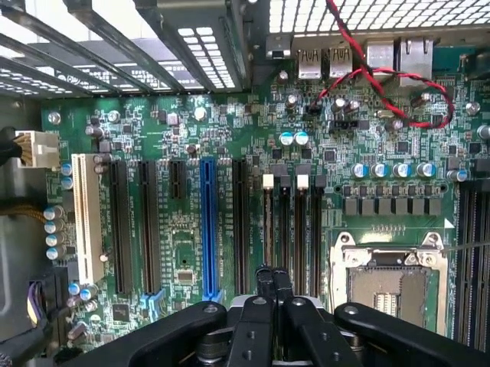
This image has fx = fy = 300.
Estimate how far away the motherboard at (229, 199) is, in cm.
19.8
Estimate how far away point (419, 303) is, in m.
0.196
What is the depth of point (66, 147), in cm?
20.3
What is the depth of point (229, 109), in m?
0.195
